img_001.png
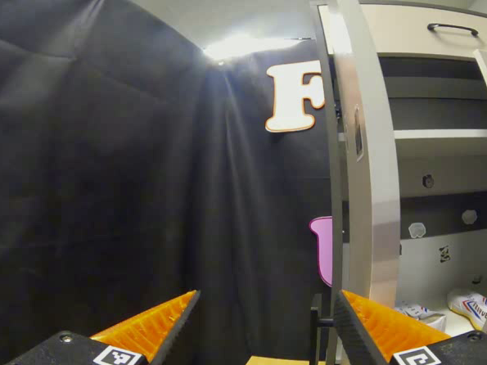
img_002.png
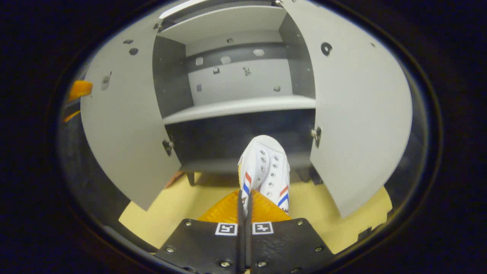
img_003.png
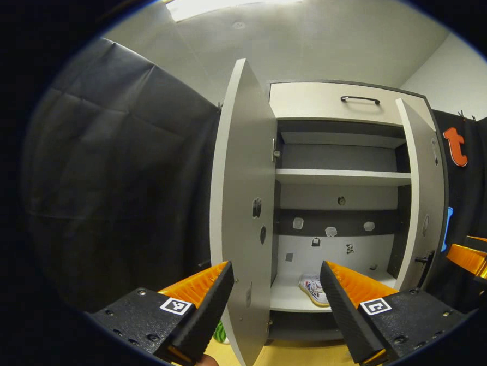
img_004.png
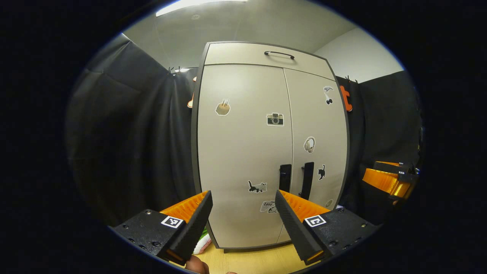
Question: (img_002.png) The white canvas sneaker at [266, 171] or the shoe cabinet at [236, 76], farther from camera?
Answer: The shoe cabinet, I'd say.

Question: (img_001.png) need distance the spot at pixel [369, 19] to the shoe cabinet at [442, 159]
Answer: Best guess: 430 millimetres.

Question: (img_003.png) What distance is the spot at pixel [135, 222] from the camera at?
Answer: Roughly 506 millimetres.

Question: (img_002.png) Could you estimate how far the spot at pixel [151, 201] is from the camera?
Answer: Approximately 222 millimetres.

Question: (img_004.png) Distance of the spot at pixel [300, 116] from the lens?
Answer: Close to 320 millimetres.

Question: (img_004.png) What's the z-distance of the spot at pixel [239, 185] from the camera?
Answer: Its depth is about 299 millimetres.

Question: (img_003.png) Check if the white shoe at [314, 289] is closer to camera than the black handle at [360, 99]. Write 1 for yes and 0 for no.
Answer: 0

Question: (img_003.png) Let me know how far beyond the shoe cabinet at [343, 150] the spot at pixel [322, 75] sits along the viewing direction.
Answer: Looks like 981 millimetres.

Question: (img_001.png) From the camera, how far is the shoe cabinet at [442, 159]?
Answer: 522 millimetres from the camera.

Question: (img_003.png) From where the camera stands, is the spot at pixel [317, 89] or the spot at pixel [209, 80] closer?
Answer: The spot at pixel [317, 89] is closest.

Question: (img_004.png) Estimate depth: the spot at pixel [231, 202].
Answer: Estimated at 296 millimetres.

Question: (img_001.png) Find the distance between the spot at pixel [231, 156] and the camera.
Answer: Looks like 903 millimetres.

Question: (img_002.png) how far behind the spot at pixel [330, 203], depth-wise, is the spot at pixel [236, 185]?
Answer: By about 159 millimetres.

